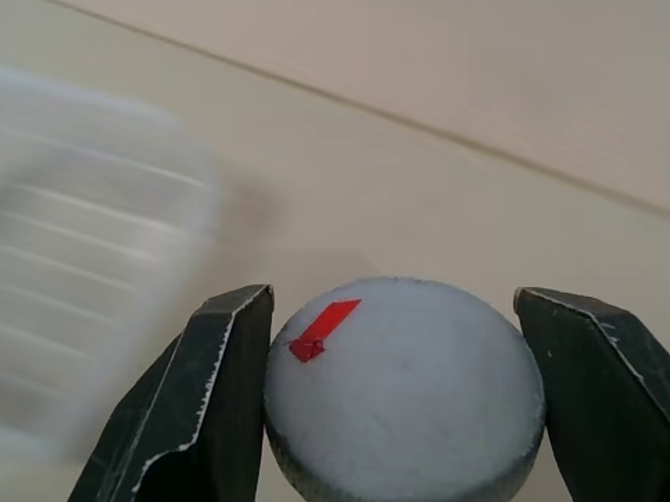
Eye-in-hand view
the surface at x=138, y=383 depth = 0.067 m.
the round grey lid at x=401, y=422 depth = 0.077 m.
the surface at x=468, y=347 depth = 0.085 m.
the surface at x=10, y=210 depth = 0.219 m.
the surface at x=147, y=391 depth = 0.066 m.
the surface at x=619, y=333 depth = 0.070 m.
